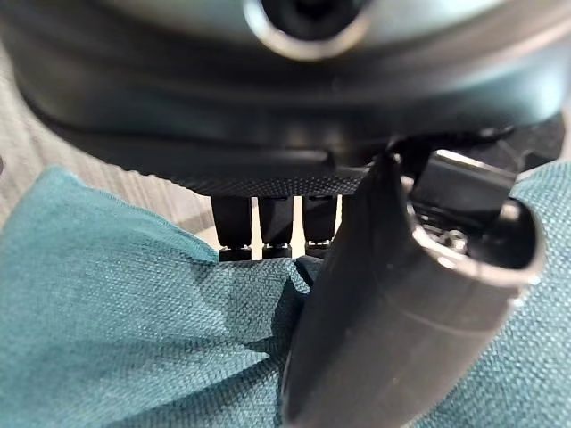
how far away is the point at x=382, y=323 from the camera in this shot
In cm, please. 6.9 cm.
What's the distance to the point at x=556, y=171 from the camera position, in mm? 92 mm.
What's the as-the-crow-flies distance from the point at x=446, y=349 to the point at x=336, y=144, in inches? 2.3 in.
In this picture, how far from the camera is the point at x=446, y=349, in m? 0.068 m.
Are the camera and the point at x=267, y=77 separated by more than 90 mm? No.
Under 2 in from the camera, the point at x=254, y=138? No.
